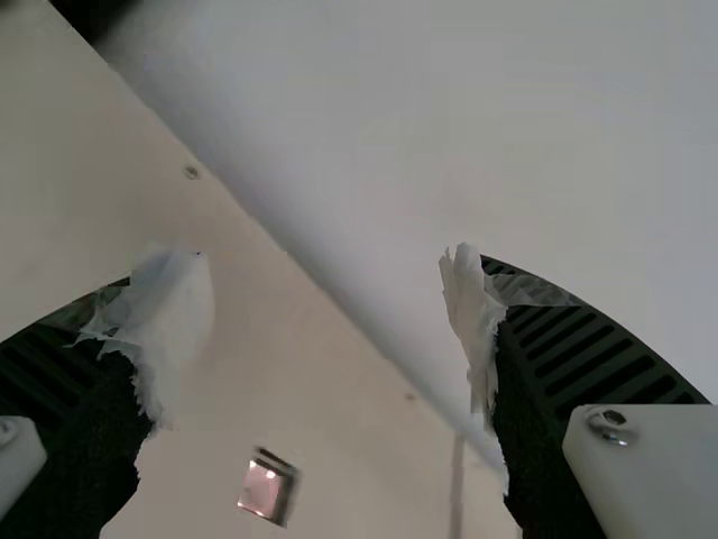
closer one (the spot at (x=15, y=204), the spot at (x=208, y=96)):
the spot at (x=15, y=204)
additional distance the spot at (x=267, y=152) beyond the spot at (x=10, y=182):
18 cm
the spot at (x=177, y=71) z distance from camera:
43 cm
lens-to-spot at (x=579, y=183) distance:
45 cm
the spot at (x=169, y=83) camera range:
44 cm
